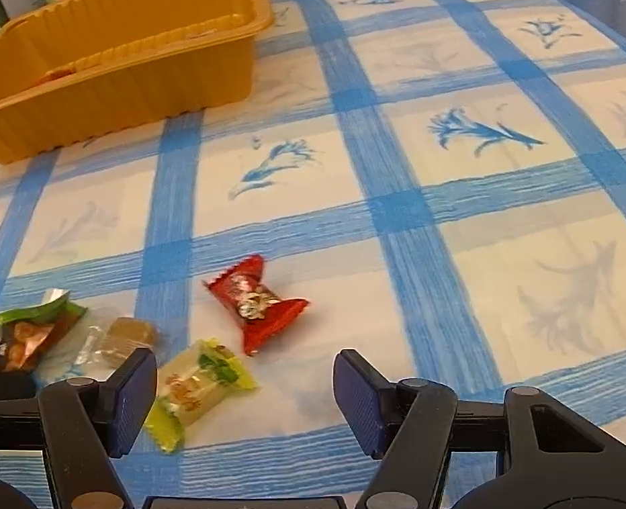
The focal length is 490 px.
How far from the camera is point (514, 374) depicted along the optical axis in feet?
0.563

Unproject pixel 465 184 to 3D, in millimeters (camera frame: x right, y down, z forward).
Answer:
(77, -34, 244)

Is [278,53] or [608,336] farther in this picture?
[278,53]

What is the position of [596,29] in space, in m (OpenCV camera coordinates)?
(0.244, -0.182, 0.342)

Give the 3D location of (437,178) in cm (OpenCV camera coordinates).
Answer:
(6.4, -3.8, 25.0)

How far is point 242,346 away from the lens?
0.629ft

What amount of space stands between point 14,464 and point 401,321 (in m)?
0.169

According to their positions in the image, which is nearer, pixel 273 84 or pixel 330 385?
pixel 330 385

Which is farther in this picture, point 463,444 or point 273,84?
point 273,84

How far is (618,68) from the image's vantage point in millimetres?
298

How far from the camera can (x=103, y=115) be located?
32.3 centimetres

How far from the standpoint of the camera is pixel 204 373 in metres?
0.182

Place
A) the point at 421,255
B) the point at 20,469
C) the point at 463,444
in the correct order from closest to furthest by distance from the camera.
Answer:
the point at 463,444
the point at 20,469
the point at 421,255

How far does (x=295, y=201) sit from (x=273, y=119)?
8.4cm

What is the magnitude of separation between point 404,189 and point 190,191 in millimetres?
119

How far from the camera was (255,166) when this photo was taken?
0.284m

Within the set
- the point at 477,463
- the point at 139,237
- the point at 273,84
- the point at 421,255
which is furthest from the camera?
the point at 273,84

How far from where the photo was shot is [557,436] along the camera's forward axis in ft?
0.256

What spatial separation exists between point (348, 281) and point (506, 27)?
0.916 feet

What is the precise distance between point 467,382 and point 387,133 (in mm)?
160

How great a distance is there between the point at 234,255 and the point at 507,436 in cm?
17.9

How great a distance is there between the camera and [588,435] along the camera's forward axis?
73mm

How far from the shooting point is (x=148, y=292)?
0.753ft
